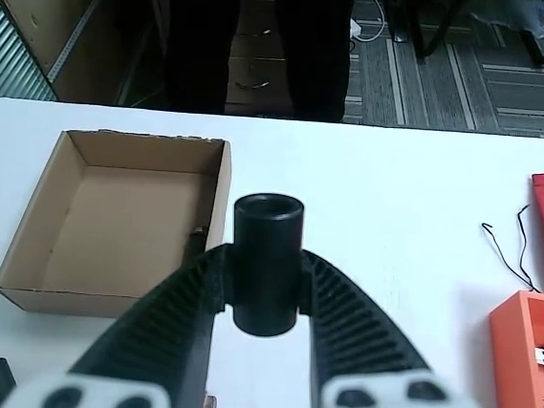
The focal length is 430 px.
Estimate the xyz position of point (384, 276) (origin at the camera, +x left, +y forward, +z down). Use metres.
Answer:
(-0.096, 0.366, 0.062)

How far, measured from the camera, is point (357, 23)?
1.583m

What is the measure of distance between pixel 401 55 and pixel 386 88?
0.168 m

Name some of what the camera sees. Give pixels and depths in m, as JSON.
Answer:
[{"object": "sleeve", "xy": [270, 226], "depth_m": 0.129}]

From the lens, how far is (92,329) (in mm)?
342

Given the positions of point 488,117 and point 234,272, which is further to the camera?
point 488,117

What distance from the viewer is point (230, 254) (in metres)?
0.144

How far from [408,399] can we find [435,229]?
13.19 inches

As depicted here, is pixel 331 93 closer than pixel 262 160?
No

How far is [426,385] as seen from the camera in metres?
0.083

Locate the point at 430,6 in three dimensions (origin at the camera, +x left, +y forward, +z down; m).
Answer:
(-0.607, 1.631, -0.757)

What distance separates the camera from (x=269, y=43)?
3.820 feet

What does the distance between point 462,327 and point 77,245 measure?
1.075 ft

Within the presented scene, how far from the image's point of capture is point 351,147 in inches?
17.39

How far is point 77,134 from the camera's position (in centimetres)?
38.8

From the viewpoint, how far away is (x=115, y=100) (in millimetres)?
1406

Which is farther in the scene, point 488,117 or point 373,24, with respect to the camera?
point 373,24

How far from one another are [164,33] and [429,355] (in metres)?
1.072
